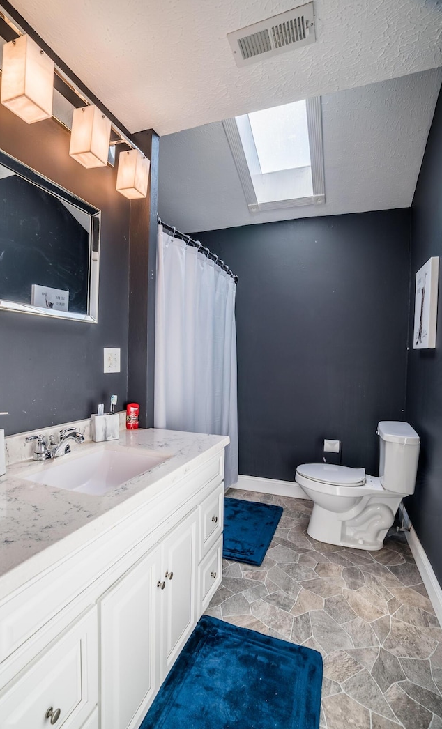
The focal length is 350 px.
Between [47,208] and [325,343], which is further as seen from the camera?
[325,343]

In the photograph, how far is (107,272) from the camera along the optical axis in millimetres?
1636

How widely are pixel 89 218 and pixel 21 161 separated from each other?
1.11ft

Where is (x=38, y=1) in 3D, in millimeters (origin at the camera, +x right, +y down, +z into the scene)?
(-575, -1144, 1097)

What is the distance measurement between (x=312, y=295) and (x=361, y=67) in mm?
1562

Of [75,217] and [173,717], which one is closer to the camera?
[173,717]

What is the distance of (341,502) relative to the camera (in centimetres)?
207

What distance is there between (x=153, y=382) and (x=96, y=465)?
0.59 meters

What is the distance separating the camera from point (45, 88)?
108 cm

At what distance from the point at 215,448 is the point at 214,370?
3.75ft

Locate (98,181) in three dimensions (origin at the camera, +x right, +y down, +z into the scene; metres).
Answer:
(-0.55, -0.83, 1.57)

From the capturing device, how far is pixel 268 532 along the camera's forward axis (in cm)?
225

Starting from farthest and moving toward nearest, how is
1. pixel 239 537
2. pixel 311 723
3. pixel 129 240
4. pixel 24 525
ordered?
pixel 239 537, pixel 129 240, pixel 311 723, pixel 24 525

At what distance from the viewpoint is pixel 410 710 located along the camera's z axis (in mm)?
1132

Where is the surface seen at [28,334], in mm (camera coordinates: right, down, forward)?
(-684, -105, 1238)

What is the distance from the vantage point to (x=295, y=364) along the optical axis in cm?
284

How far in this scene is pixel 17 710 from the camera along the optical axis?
2.00 feet

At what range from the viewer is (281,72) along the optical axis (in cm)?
138

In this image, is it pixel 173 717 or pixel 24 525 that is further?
pixel 173 717

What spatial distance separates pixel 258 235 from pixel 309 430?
5.47 ft

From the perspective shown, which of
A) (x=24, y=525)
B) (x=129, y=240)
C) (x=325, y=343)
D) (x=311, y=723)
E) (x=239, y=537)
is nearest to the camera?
(x=24, y=525)

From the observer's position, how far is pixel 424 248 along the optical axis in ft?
6.90

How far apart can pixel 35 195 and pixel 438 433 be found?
1.98m
